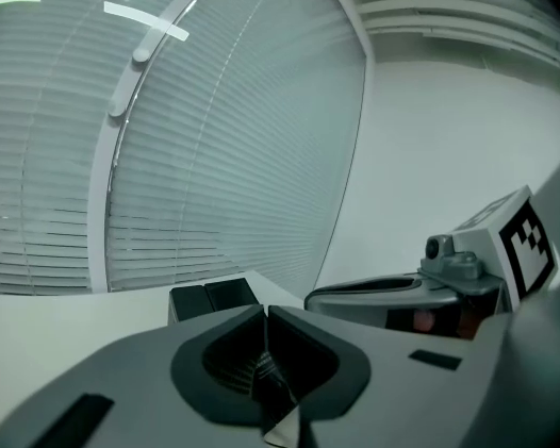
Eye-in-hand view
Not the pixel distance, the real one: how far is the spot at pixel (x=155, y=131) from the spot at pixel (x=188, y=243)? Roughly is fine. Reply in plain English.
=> Around 25 centimeters.
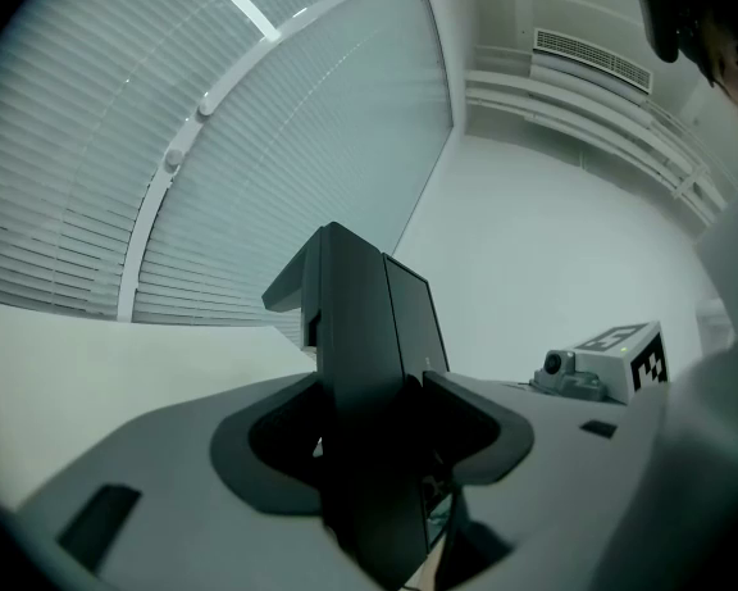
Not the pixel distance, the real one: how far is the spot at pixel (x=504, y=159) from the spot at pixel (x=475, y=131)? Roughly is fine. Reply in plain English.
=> Around 41 centimeters.
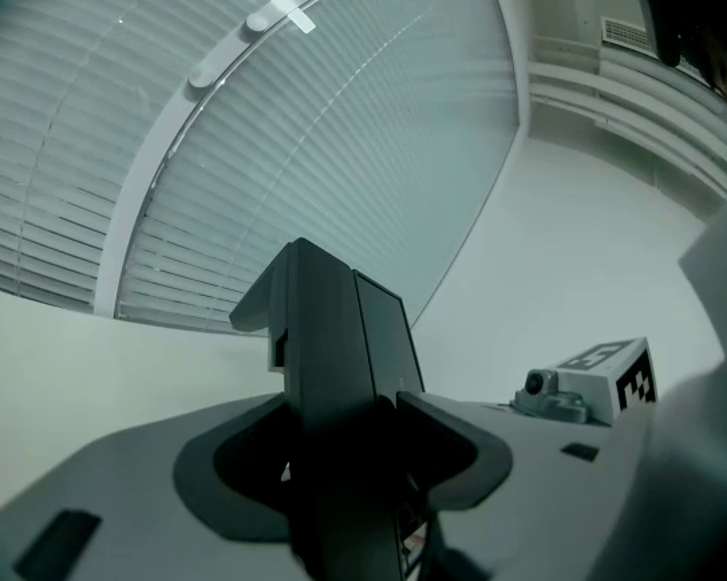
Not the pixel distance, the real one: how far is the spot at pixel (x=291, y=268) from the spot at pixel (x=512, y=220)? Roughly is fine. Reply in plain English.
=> Around 119 centimeters.
